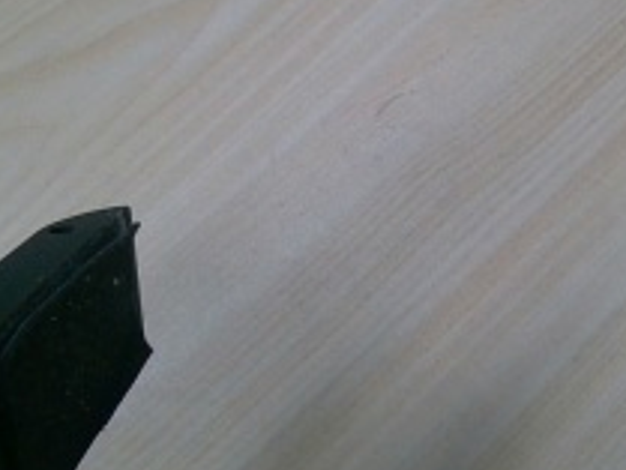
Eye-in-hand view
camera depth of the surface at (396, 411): 135mm
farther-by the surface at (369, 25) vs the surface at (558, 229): 28mm
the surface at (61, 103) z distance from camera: 174mm
